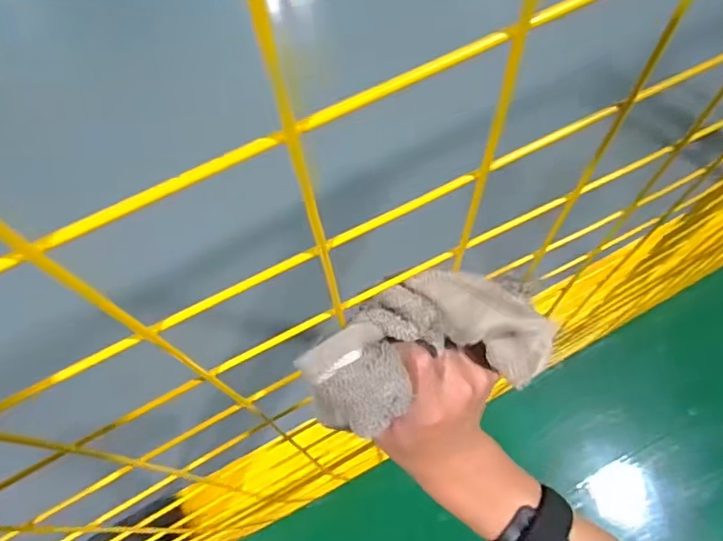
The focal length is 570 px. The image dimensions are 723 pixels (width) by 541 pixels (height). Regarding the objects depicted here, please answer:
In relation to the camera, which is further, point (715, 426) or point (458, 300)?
point (715, 426)

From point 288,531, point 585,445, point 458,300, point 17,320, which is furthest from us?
point 585,445

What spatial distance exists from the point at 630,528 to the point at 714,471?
24.1 centimetres

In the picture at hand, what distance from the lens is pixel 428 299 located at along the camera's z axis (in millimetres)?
297

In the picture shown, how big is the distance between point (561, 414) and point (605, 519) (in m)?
0.266

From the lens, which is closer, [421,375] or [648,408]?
[421,375]

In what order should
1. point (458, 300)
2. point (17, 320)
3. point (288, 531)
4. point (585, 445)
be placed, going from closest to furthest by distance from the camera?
point (458, 300) < point (17, 320) < point (288, 531) < point (585, 445)

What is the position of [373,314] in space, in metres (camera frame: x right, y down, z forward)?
(0.006, 0.023, 0.295)

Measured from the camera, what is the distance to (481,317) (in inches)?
11.35

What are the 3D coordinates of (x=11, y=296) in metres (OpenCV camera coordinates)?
(-0.255, 0.019, 0.412)

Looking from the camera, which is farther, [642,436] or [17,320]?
[642,436]

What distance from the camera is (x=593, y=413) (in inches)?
54.78

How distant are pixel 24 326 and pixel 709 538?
1455 mm

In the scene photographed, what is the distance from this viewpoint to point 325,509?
4.174 feet

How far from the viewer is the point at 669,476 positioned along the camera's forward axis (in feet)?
4.332

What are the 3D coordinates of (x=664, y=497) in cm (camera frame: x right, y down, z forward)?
(71.1, 53.2, 132.8)

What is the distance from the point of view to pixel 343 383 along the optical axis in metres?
0.277

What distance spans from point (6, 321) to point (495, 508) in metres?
0.368

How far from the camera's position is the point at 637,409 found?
1.332m

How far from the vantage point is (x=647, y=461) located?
133.8cm

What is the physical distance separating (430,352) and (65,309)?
305 mm

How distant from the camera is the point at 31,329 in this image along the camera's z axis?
431mm

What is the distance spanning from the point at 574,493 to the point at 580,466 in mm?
75
